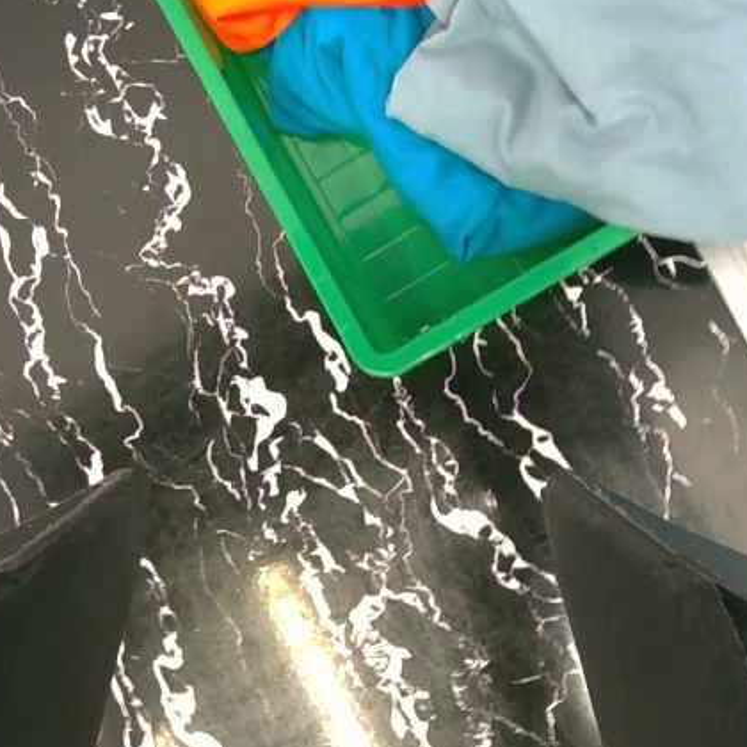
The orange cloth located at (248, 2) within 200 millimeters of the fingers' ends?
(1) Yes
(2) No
2

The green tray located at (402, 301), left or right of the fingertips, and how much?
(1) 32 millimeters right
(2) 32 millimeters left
1

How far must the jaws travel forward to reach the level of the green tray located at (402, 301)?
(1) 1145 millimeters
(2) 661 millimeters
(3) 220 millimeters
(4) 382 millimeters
3

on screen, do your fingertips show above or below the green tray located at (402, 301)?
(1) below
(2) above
1

